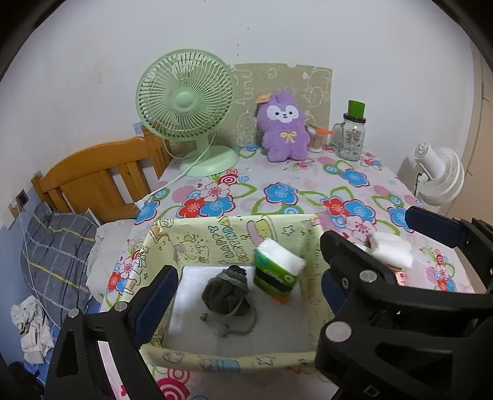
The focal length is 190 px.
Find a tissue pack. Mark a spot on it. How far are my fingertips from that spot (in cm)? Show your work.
Where the fingertips would meet: pixel (248, 264), depth ≈ 13.1 cm
Tissue pack: pixel (277, 271), depth ≈ 18.7 cm
Forward = object depth − fingertip depth = 18.7 − 13.1 = 5.6 cm
Right of the fingertips ≈ 3.0 cm
Down from the fingertips ≈ 2.3 cm
Straight-line distance = √(forward² + right² + down²) = √(5.6² + 3.0² + 2.3²) = 6.8 cm
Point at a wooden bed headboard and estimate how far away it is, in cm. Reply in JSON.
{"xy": [102, 182], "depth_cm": 61.8}
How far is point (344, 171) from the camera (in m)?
0.47
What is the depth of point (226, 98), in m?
0.35
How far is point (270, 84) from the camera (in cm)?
48.7
